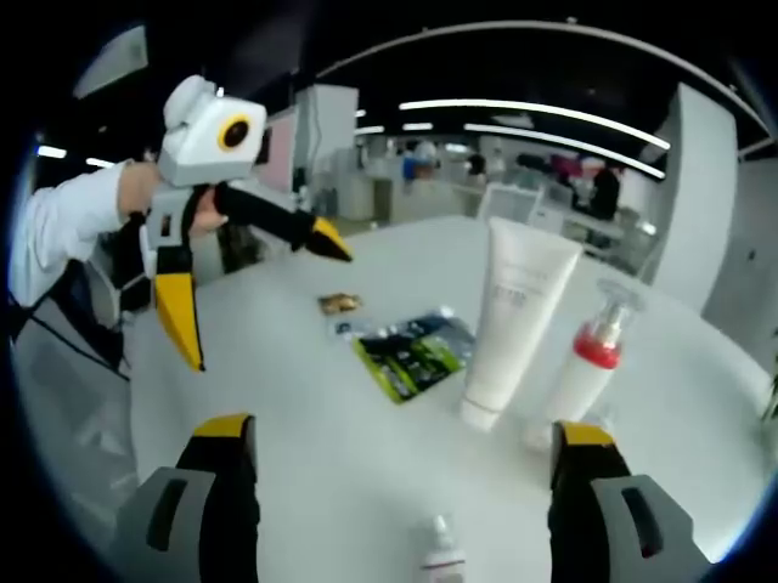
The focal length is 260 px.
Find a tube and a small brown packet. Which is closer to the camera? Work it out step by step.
Tube: pixel (517, 318), depth ≈ 16.2 cm
Small brown packet: pixel (340, 301), depth ≈ 40.7 cm
Compare the depths: 16.2 < 40.7
Closer: tube
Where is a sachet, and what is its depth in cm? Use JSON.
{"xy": [416, 352], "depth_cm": 31.3}
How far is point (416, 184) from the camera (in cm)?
259.7
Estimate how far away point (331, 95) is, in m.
3.261
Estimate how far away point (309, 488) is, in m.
0.161
